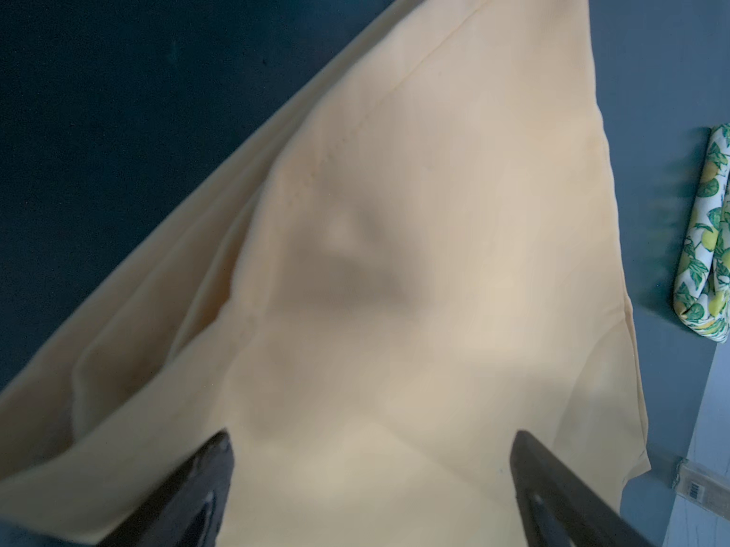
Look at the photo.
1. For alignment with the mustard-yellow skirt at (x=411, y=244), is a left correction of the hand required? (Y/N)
N
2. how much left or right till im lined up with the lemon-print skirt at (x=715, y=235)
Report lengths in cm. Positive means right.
34.1
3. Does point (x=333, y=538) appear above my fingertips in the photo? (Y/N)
N
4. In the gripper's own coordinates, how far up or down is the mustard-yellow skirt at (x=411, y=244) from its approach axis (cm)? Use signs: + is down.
-4.2
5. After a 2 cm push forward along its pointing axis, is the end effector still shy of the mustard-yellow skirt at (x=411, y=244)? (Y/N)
Y
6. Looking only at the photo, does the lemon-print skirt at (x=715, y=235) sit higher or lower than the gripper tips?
higher
